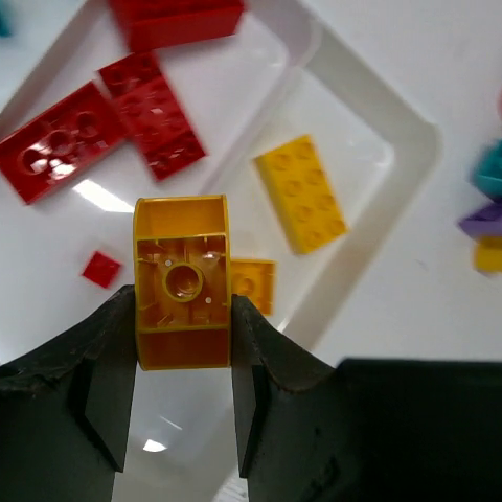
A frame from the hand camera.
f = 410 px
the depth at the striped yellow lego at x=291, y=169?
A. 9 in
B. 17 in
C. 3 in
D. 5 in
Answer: A
